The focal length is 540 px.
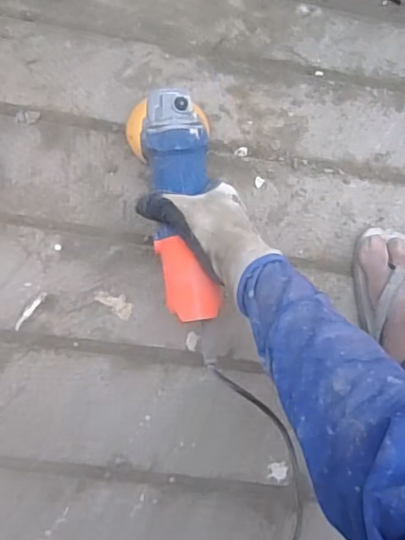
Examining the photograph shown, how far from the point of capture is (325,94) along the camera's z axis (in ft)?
2.175

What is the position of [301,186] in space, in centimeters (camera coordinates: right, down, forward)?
(12.1, -10.3, 64.3)

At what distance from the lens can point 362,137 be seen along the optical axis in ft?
2.149

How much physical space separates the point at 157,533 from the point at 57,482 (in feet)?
0.379

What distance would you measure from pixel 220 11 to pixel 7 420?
1.772 ft

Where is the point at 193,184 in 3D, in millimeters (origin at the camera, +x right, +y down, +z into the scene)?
(-9, -88, 542)

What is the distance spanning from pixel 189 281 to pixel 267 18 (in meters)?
0.381

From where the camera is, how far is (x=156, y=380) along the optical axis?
60.2 cm

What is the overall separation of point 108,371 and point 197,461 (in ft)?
0.444

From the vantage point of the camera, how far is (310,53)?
668 millimetres

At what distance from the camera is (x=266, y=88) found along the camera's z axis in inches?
25.97

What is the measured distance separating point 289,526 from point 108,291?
31.6cm

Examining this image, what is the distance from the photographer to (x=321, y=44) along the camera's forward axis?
2.206ft

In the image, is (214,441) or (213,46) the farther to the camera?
(213,46)

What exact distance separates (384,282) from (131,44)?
415mm

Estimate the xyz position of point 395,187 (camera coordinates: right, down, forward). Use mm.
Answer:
(242, -104, 650)

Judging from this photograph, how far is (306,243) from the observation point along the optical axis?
0.633 m

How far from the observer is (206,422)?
600 mm

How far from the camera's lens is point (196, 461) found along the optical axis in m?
0.593

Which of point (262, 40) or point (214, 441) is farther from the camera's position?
point (262, 40)
